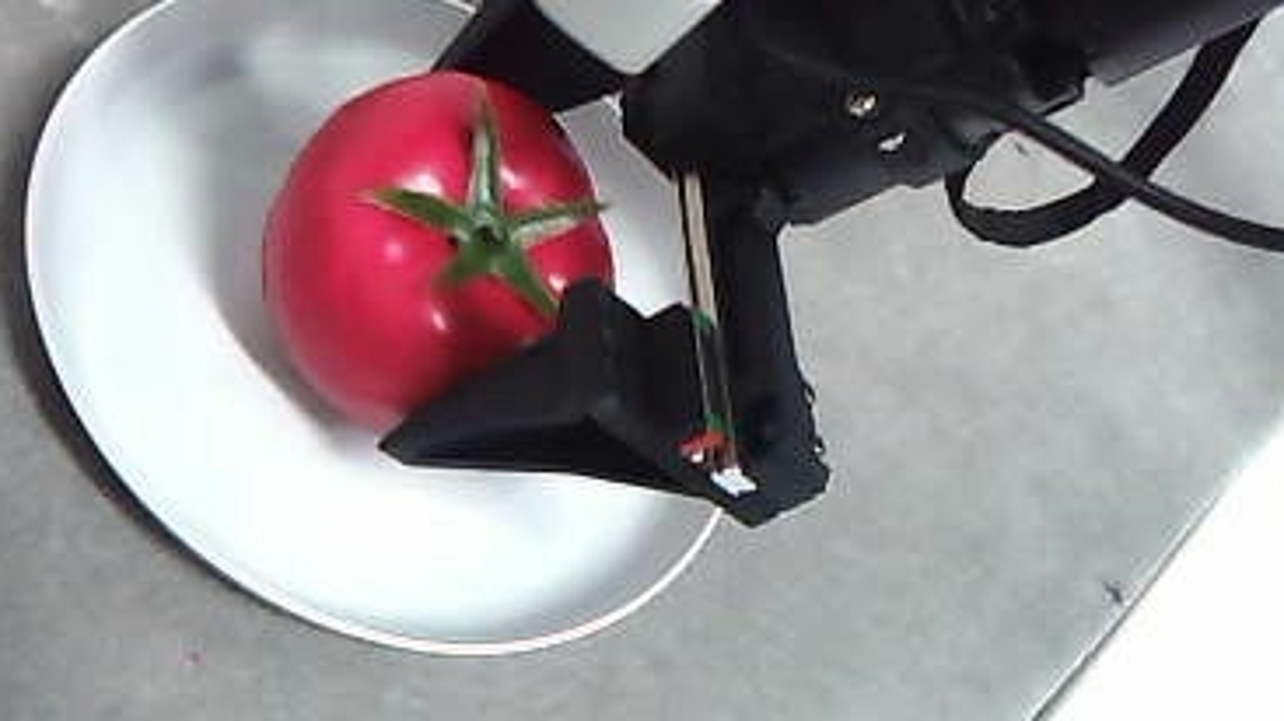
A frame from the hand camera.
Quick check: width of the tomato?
7.8 centimeters
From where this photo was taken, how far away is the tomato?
33.6 centimeters
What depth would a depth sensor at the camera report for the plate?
39.2 centimeters
